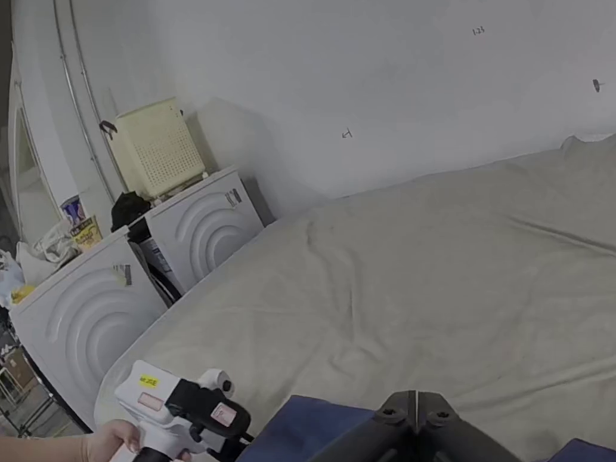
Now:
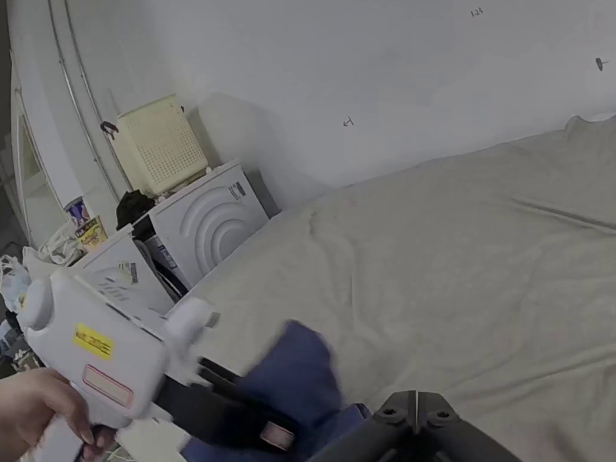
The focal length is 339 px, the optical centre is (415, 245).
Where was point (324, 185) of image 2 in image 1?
[320, 196]
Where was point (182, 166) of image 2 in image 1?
[179, 170]
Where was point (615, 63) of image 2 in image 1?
[611, 84]
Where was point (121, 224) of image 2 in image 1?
[116, 225]
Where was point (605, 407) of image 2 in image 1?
[600, 418]
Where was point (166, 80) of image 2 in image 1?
[166, 82]
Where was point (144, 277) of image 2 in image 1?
[138, 279]
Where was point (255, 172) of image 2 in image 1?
[252, 180]
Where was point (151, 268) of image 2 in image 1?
[145, 271]
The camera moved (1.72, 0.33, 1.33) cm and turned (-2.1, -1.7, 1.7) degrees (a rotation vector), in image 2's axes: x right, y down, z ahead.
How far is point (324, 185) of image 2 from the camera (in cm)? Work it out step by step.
In image 1: (320, 196)
Lens distortion: small
With the camera's turn undone = (320, 196) rotated by (2.1, 1.7, -1.7) degrees = (329, 186)
Shift in x = 329 - 324 = 5 px, too small to triangulate
Depth by eye ≈ 155.9 cm
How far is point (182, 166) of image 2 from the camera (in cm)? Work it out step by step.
In image 1: (179, 170)
Lens distortion: too large to triangulate
Depth by eye ≈ 141.9 cm
